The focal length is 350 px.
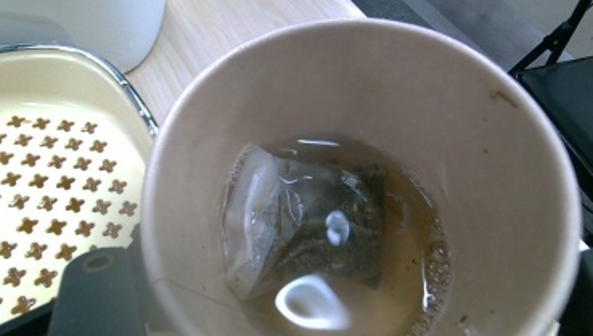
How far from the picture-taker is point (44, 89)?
6.73 inches

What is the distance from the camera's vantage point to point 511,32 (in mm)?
1610

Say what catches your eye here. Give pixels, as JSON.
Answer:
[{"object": "cup", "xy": [481, 159]}, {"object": "wet tea bag", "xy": [301, 216]}]

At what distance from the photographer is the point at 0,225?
14.3 centimetres

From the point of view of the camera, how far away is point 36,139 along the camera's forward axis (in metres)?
0.165

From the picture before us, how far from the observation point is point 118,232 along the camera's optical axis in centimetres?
15.0

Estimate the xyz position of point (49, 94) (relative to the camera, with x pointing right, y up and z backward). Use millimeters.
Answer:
(-123, 37, -172)

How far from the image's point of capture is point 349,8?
429 mm

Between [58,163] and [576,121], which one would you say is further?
[576,121]

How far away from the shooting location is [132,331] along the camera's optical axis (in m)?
0.054

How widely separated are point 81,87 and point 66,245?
3.02 inches

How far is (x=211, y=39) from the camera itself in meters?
0.364

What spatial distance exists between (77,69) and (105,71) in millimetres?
15

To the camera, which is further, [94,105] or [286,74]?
[94,105]

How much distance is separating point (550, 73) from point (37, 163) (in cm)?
100.2

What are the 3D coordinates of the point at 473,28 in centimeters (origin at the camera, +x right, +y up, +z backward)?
(80.6, 63.8, -157.3)

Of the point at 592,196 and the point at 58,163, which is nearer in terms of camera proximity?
the point at 58,163
